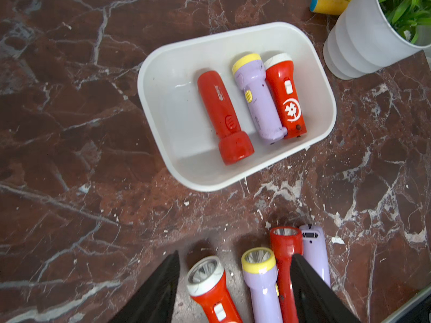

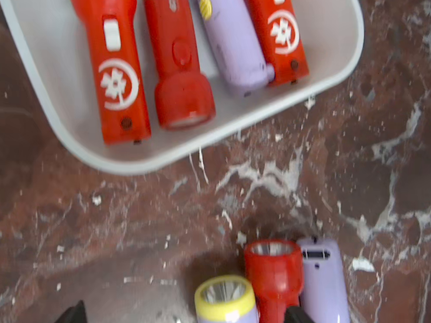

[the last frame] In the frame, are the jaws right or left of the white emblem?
right
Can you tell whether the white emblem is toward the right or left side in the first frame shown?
right
